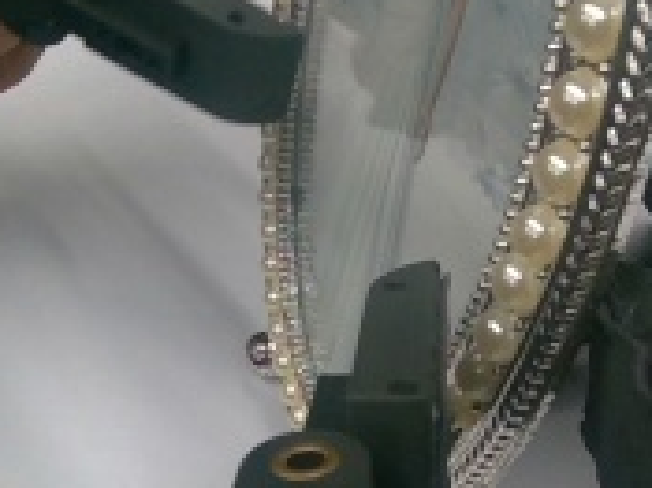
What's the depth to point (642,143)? 0.08 m, roughly.
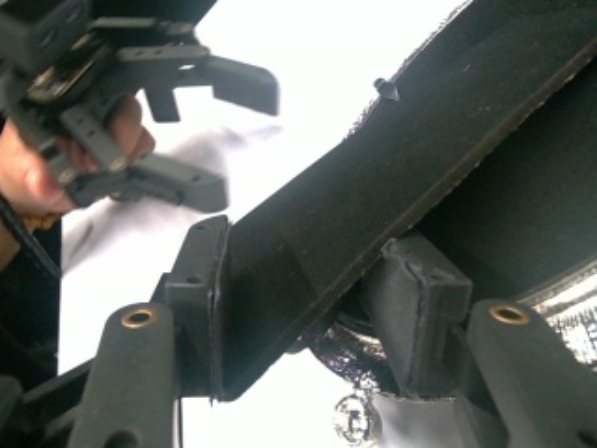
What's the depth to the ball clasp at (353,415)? 0.12 m, roughly.
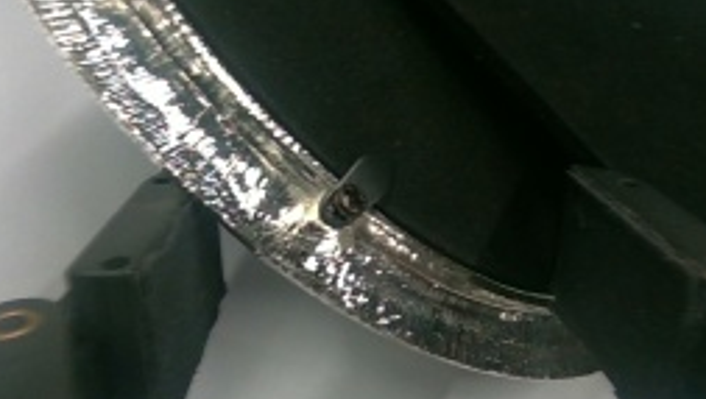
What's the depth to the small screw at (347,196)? 0.09 m, roughly.
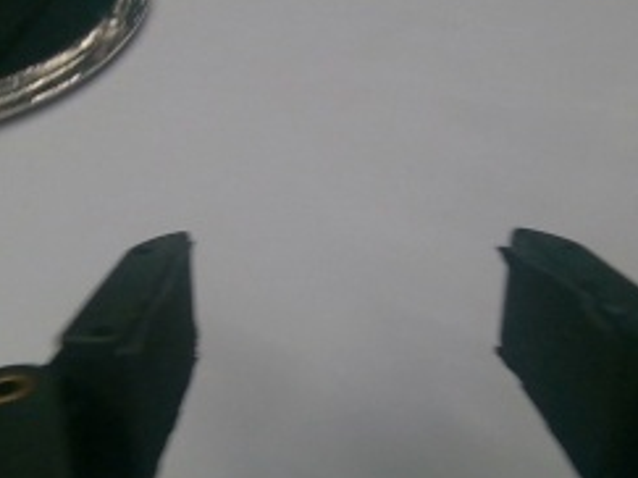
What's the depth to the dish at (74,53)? 0.25 m, roughly.
